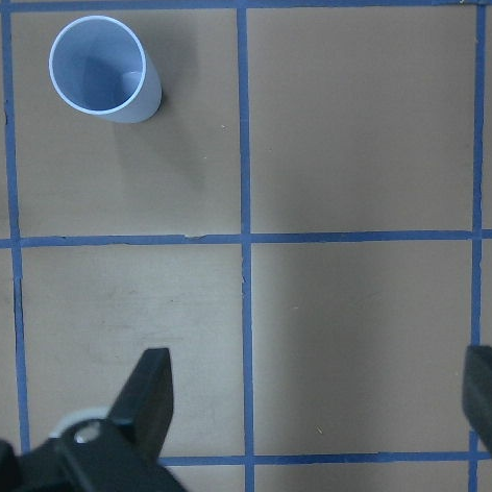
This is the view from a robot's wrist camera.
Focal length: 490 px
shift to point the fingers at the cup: 0.193 m to the left and 0.126 m up
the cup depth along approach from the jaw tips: 0.349 m
